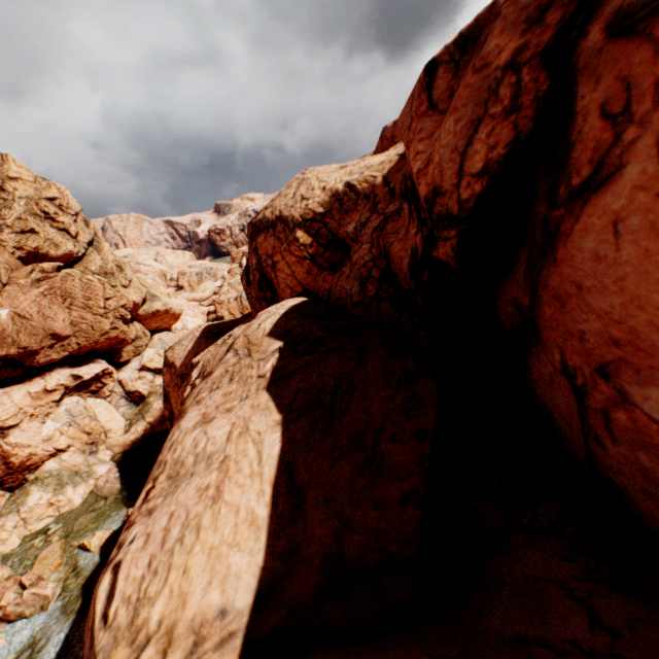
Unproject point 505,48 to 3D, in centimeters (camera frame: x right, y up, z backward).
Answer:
(339, 541, -636)

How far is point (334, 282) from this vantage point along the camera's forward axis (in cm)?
1537

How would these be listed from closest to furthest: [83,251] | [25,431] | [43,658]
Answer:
[43,658], [25,431], [83,251]

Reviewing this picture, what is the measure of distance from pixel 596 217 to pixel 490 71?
380 cm

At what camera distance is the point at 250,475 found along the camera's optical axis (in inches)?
309

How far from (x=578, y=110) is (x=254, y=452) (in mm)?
9708

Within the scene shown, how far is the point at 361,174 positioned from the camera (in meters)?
15.3

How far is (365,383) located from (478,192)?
17.8 feet

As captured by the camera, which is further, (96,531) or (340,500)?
(96,531)

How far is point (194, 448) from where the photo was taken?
945 centimetres

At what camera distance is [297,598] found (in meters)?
6.18

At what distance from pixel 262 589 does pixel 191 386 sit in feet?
31.1

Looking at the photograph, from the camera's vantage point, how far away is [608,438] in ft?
20.0

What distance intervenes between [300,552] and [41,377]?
40.7 meters

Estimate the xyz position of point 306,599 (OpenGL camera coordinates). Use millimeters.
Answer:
(-433, -5053, -6160)

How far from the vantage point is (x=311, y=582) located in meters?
6.29

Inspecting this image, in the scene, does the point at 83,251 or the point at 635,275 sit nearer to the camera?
the point at 635,275

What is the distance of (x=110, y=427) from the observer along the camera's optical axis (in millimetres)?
38938

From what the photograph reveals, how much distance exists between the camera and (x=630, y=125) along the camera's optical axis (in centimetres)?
492

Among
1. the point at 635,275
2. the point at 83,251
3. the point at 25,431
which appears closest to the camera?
the point at 635,275

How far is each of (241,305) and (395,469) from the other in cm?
5207

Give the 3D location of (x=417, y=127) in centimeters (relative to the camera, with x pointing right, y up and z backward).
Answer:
(247, 568, -926)
